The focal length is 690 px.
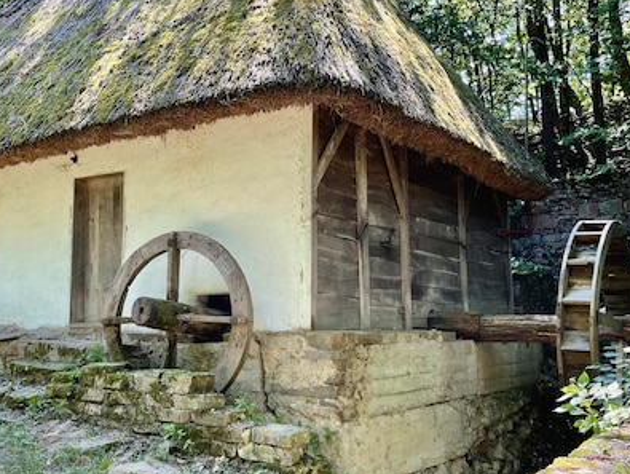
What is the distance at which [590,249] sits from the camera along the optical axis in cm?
687

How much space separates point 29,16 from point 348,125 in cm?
610

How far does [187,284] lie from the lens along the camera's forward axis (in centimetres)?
627

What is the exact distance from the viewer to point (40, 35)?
8.50 m

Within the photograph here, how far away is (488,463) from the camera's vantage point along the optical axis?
7148 mm

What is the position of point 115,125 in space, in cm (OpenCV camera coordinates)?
(-170, -95, 579)

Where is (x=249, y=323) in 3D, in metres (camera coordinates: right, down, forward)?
(-0.52, 0.68, 5.40)

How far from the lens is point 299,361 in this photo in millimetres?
5322

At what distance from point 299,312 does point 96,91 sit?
9.06 feet

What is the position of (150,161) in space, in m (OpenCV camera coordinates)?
(-1.59, -0.73, 6.62)

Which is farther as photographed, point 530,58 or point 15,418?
point 530,58

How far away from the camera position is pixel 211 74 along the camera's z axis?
5401 millimetres

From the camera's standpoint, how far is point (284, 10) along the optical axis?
5.56 m

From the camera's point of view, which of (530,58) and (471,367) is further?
(530,58)

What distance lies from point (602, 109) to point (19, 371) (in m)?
10.0

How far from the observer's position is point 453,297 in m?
7.71

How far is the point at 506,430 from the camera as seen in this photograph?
25.5 feet

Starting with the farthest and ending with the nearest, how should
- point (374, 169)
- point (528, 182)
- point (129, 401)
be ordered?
point (528, 182) > point (374, 169) > point (129, 401)

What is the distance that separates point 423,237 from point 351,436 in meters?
2.72

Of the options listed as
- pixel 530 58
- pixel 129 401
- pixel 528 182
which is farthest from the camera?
pixel 530 58

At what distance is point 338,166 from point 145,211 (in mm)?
1939

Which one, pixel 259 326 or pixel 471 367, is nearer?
pixel 259 326

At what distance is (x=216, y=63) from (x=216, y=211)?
132 centimetres
